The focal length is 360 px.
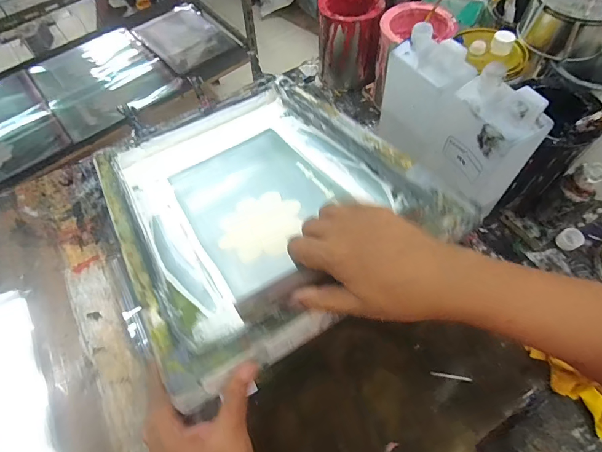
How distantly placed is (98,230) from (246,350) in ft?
1.250

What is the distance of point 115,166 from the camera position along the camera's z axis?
0.580m

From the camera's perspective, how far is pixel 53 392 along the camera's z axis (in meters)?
0.447

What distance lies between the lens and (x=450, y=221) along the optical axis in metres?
0.380

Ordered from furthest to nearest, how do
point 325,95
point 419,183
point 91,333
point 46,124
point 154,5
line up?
point 154,5, point 46,124, point 325,95, point 91,333, point 419,183

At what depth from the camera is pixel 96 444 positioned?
41.9 centimetres

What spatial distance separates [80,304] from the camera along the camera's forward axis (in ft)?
1.670

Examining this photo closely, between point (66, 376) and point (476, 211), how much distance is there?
52.6 centimetres

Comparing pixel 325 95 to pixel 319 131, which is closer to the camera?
pixel 319 131

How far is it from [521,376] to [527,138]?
0.298 meters

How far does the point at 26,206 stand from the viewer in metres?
0.596

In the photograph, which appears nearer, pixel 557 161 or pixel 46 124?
pixel 557 161

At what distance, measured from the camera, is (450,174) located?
48.5 centimetres

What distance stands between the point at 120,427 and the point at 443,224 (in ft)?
1.422

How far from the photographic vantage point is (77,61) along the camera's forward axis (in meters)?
1.361

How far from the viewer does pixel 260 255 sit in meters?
0.441

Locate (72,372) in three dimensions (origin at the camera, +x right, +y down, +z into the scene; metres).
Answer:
(-0.287, 0.184, 0.462)

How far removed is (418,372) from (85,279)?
50.5 centimetres

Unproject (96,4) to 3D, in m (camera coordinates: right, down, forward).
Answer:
(-1.295, -1.402, 2.258)

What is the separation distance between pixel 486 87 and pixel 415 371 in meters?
0.399

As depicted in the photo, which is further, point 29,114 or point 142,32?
point 142,32

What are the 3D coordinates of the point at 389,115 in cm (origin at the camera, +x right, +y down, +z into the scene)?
(12.9, -16.1, 52.4)

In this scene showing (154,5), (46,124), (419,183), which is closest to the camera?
(419,183)
